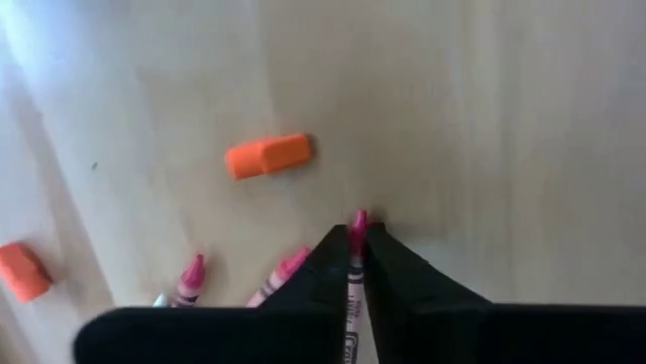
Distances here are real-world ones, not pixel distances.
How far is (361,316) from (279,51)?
92 millimetres

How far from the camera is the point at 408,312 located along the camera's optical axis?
0.199ft

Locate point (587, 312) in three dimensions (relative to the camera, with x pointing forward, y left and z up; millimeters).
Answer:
(35, -29, -14)

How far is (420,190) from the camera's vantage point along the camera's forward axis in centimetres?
9.9

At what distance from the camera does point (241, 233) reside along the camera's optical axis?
114 mm

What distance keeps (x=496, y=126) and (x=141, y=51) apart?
10.6 cm

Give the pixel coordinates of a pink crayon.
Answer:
[355, 265]

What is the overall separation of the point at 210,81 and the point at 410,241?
7.9cm

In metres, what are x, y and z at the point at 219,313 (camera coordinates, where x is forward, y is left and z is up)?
(0.035, 0.011, -0.014)

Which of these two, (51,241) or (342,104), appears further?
(51,241)

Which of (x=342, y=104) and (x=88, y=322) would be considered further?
(x=88, y=322)

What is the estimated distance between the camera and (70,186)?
12.0 cm

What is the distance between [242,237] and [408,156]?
0.062 meters

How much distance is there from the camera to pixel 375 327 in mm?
85

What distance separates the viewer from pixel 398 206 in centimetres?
10.1

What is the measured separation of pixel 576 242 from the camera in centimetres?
9.6

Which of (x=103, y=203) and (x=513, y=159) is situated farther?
(x=103, y=203)

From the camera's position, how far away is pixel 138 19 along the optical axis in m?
0.096
